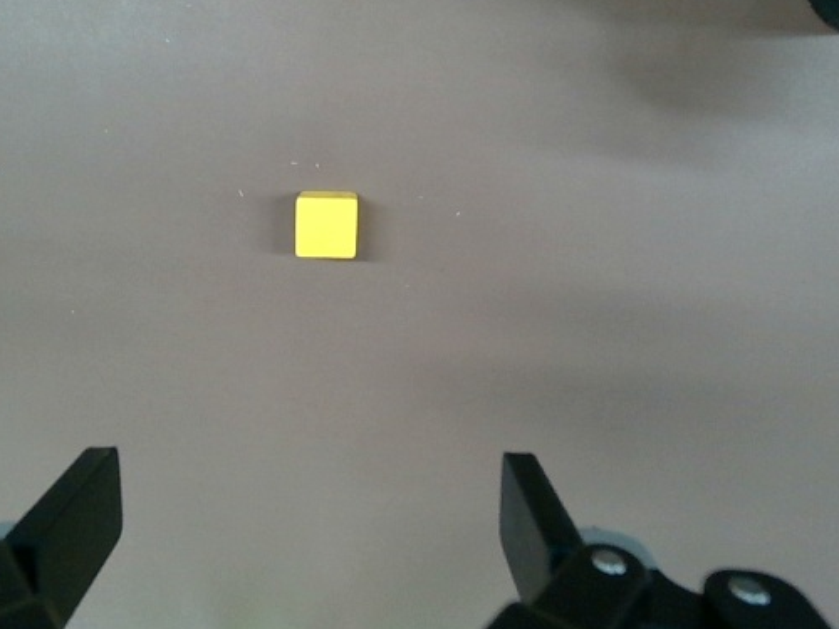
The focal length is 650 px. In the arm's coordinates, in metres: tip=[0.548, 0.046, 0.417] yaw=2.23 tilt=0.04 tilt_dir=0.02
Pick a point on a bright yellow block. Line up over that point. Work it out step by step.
Bright yellow block: at (328, 213)
Where the gripper would land: (352, 239)
Gap right in the picture ≈ -0.020 m
Gap up in the picture ≈ 0.020 m
Picture right, in the arm's axes = (cos(yaw), sin(yaw)) = (cos(2.23), sin(2.23)) = (-0.612, 0.790)
Picture up, in the arm's axes = (-sin(yaw), cos(yaw)) = (-0.790, -0.612)
Move = gap right · picture right + gap up · picture up = -0.020 · (-0.612, 0.790) + 0.020 · (-0.790, -0.612) = (-0.004, -0.028) m
New position = tip + move = (0.548, 0.046) + (-0.004, -0.028) = (0.544, 0.018) m
Length of the move = √((-0.004)² + (-0.028)²) = 0.028 m
Already lined up (within 0.02 m)? 0.028 ≥ 0.02, so no
